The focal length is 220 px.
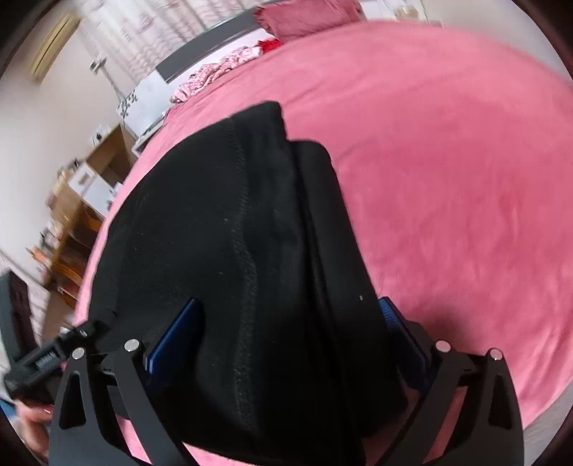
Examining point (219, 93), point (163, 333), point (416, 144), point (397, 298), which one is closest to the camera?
point (163, 333)

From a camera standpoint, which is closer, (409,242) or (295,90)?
(409,242)

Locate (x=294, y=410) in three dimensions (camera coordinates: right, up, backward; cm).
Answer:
(0.3, -6.5, -6.7)

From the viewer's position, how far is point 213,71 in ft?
3.416

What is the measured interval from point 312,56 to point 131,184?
1.975 feet

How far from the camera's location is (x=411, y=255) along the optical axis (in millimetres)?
107

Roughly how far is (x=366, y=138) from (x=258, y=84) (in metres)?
0.420

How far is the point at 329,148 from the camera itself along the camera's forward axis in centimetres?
19.0

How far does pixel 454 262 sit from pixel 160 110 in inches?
80.77

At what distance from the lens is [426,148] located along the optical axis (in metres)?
0.142

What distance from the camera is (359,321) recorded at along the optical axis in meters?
0.085

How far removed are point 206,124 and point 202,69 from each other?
1179 mm

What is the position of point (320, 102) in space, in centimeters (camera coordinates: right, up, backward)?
(4.6, 18.6, -24.7)

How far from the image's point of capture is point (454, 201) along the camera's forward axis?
10.8 cm

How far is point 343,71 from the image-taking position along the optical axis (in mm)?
293

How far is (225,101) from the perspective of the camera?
466 mm
